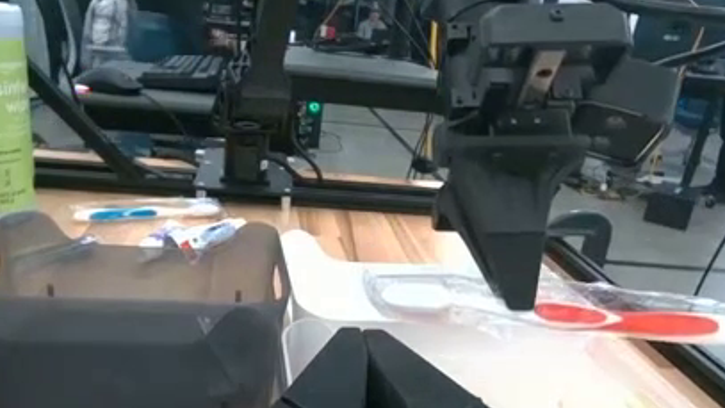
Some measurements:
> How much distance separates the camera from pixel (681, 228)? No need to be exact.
Approximately 386 cm
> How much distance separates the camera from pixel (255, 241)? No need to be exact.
Approximately 44 cm
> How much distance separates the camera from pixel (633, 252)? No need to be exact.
Approximately 330 cm
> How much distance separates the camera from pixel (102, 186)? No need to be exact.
Approximately 71 cm
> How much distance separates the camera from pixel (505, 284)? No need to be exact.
Approximately 28 cm
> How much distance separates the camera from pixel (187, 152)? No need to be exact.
Approximately 94 cm
